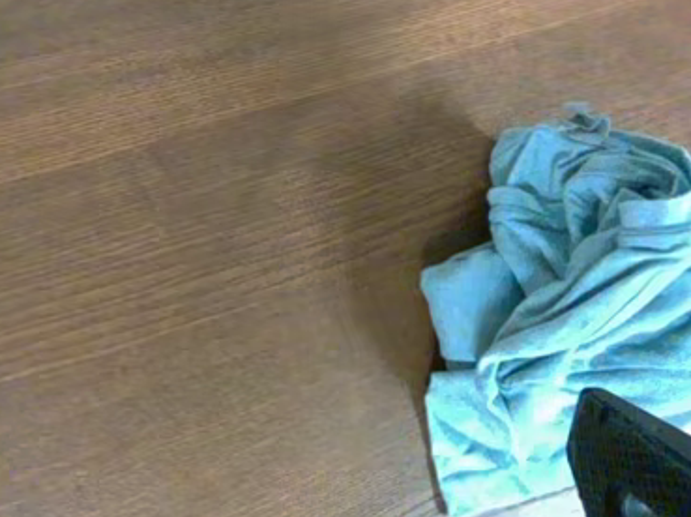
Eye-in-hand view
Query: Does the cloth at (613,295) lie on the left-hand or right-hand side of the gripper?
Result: right
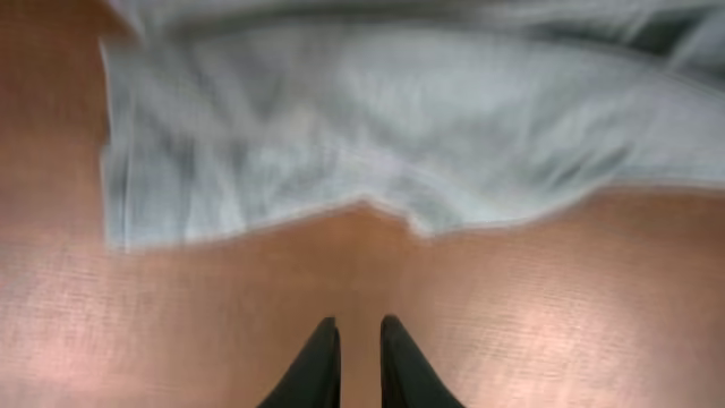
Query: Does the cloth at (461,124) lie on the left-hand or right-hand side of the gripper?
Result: right
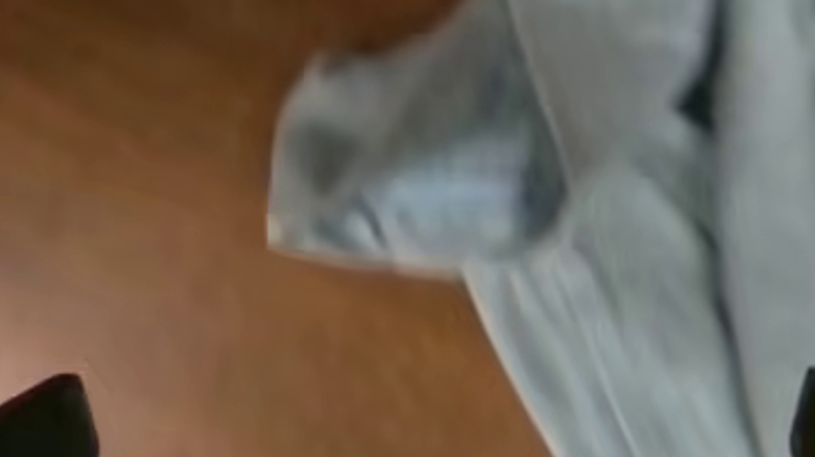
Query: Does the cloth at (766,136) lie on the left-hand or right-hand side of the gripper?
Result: right
